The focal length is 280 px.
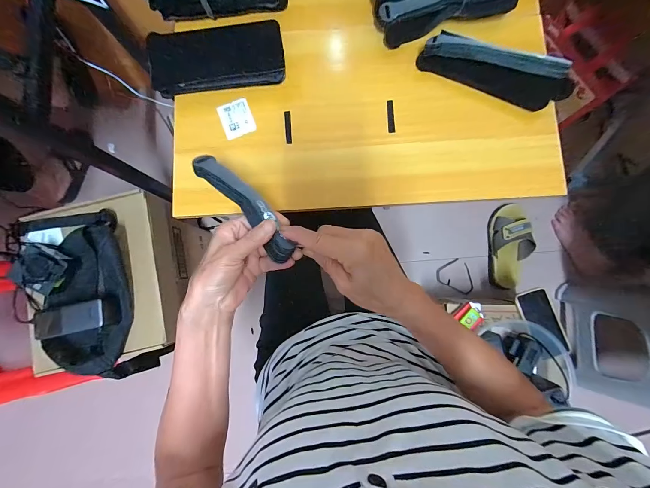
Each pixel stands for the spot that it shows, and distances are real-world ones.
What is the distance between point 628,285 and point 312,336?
820 millimetres

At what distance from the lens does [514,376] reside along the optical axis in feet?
0.98

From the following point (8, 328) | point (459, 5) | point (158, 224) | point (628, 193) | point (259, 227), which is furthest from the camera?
point (8, 328)

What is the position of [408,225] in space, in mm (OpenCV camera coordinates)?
(271, -59, 920)

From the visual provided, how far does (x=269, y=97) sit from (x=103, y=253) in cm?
43.8

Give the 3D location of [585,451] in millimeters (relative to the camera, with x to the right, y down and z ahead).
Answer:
(205, 163, 222)

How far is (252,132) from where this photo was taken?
450mm

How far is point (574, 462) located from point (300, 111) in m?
0.49

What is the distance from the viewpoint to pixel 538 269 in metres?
0.95

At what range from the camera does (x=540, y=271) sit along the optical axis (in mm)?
945

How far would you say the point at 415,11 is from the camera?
41.5cm

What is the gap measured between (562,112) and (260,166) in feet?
2.71

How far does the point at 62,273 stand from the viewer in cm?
54.2

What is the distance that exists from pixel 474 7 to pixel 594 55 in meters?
0.46

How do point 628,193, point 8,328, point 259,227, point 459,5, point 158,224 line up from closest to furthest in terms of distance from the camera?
point 259,227 → point 459,5 → point 158,224 → point 628,193 → point 8,328

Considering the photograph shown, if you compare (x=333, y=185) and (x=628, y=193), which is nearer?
(x=333, y=185)

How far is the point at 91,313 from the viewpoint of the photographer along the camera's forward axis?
529mm

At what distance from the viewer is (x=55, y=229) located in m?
0.59

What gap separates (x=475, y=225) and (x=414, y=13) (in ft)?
1.87

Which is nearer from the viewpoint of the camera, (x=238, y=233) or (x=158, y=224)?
(x=238, y=233)

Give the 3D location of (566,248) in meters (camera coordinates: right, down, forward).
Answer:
(0.745, 0.014, 0.871)

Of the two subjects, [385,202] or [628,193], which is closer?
[385,202]

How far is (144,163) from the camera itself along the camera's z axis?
1062mm
